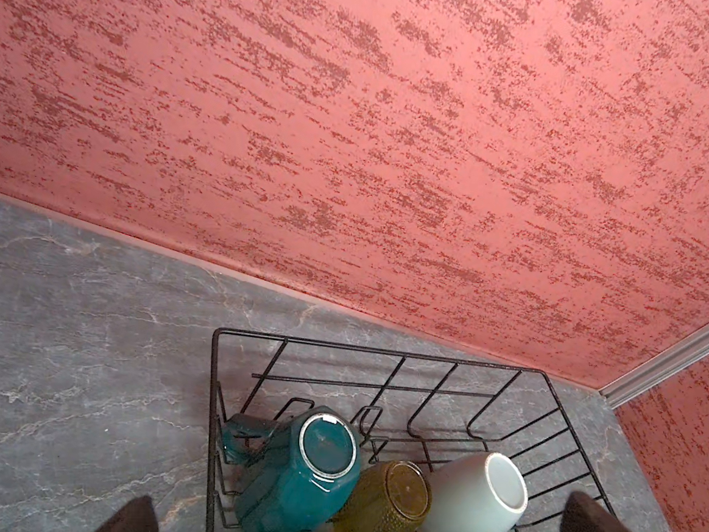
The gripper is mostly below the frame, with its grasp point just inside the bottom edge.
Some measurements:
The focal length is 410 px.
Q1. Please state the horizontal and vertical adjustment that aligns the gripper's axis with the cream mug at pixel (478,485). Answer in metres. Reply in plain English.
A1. The alignment correction needed for the cream mug at pixel (478,485) in the gripper's frame is 0.113 metres right and 0.246 metres down.

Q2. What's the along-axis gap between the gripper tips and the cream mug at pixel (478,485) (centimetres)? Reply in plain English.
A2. In the gripper's forward direction, the gap from the tips to the cream mug at pixel (478,485) measures 20.2 centimetres.

